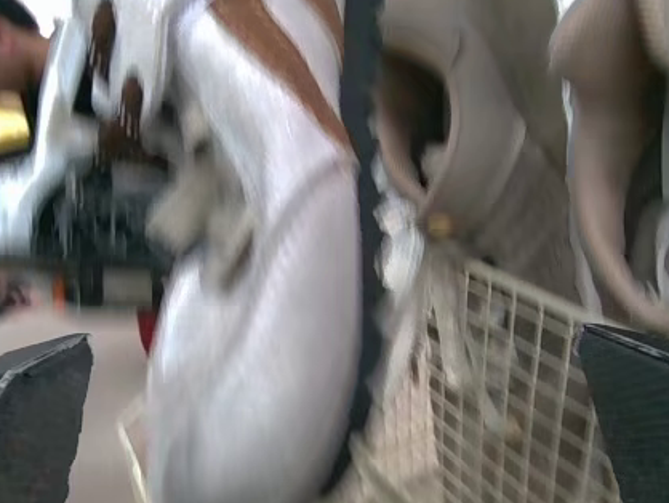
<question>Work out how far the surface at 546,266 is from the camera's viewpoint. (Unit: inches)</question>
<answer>9.2 inches.</answer>
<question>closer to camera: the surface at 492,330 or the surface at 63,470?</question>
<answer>The surface at 63,470.</answer>
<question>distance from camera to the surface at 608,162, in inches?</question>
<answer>7.5 inches.</answer>
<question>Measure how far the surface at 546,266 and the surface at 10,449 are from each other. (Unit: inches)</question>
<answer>7.9 inches.</answer>
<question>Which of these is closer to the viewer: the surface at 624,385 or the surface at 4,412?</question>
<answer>The surface at 4,412.</answer>
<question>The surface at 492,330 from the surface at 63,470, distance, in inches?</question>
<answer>7.4 inches.</answer>
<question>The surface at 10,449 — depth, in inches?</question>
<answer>2.7 inches.</answer>
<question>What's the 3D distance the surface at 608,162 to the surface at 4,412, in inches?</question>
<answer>6.8 inches.</answer>
